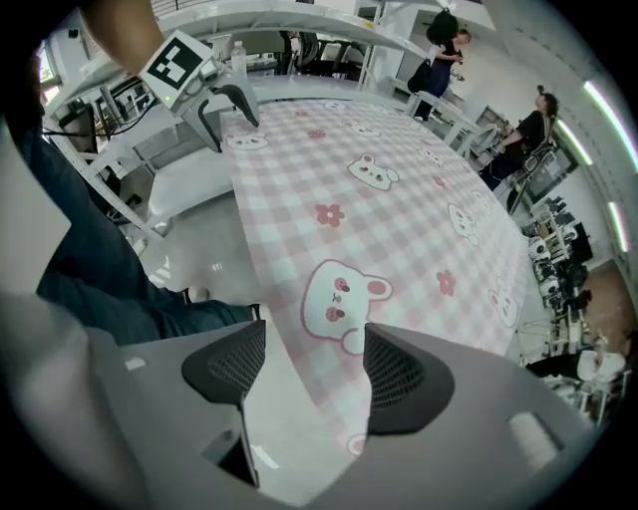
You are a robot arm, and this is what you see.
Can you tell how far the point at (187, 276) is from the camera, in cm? Roughly 73.6 cm.
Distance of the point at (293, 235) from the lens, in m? It's 0.155 m away.
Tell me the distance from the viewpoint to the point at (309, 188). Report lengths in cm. The camera is 18.7 cm from the point at (309, 188).
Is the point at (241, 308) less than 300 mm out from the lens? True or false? False
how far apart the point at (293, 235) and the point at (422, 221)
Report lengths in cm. Best guess: 17.9 cm.
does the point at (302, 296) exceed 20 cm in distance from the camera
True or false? False
